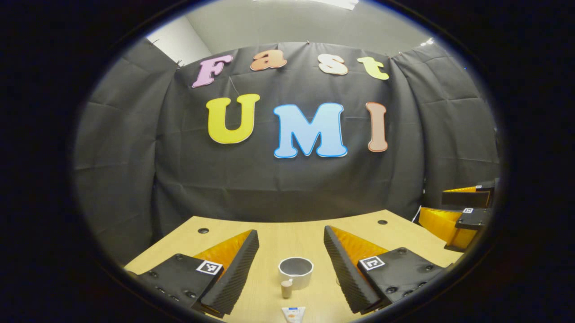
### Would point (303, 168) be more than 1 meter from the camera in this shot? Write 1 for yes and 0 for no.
0

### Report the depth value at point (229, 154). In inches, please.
30.0 inches

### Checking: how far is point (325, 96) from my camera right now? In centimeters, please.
74.4 centimeters

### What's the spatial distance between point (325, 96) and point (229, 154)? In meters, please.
0.677 meters

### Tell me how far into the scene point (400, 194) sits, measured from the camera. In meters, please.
0.757 meters

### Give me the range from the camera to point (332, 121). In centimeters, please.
74.6 centimeters

